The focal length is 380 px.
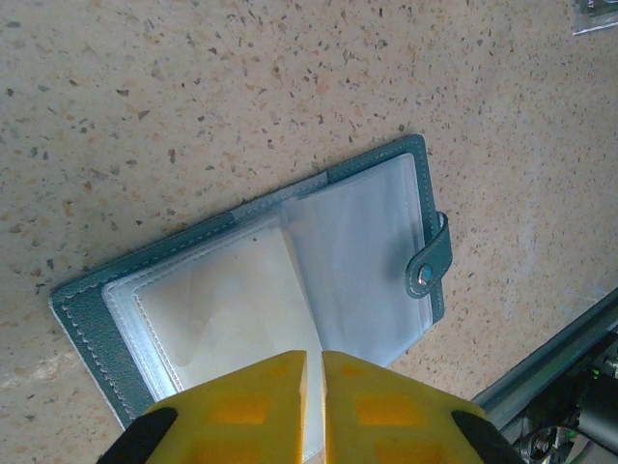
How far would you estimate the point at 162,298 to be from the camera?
4.62 inches

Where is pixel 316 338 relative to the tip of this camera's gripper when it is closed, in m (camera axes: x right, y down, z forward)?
(0.002, 0.010, 0.061)

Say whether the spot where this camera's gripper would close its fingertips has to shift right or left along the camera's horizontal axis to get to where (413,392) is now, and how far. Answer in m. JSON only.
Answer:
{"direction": "right", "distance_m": 0.018}

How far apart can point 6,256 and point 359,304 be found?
0.409 ft

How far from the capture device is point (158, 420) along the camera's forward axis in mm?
62

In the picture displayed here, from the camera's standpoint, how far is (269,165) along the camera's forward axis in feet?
0.452

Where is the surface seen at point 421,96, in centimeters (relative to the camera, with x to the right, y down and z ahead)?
(5.3, -6.3, 17.6)

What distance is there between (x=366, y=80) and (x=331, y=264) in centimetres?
7.7

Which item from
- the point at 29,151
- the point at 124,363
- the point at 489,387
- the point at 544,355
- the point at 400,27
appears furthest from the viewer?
the point at 544,355

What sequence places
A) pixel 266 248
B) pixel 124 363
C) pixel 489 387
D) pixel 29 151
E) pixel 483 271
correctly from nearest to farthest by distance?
pixel 29 151, pixel 124 363, pixel 266 248, pixel 483 271, pixel 489 387

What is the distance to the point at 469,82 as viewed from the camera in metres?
0.194

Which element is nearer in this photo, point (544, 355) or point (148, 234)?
point (148, 234)

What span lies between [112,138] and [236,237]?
4.7 cm

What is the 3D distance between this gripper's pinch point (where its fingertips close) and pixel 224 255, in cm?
5.2

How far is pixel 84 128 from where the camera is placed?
103mm

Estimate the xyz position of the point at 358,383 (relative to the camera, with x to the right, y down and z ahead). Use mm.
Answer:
(10, 30, 73)

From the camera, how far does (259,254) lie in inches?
5.34

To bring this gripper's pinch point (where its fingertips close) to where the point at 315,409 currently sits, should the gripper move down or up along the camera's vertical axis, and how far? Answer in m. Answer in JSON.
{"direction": "down", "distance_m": 0.043}

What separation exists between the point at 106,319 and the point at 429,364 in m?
0.182

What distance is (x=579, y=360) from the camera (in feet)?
1.228

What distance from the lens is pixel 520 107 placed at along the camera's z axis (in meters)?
0.227

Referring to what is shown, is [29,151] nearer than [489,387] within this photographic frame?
Yes

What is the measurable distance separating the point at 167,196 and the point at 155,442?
0.079 meters

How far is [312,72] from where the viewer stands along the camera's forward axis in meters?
0.140

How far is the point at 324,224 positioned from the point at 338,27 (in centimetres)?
7.5

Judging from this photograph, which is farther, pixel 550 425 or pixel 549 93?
pixel 550 425

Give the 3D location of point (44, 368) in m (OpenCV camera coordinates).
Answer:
(-0.077, 0.040, 0.108)
